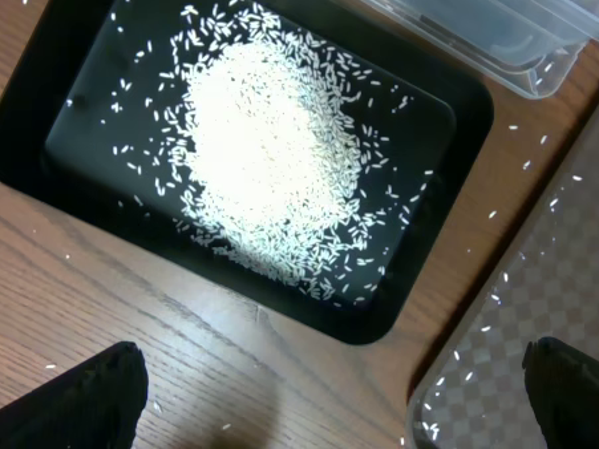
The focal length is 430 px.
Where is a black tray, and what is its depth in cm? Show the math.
Pixel: (51, 142)
Endpoints: (37, 27), (444, 219)
Apparent size = sqrt((444 - 37)**2 + (219 - 27)**2) = 450 px
Real size ~ 27.9 cm
Distance = focal length * real size / apparent size = 430 * 27.9 / 450 = 26.7 cm
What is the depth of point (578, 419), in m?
0.073
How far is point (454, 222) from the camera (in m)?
0.313
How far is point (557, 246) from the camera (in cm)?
31.6
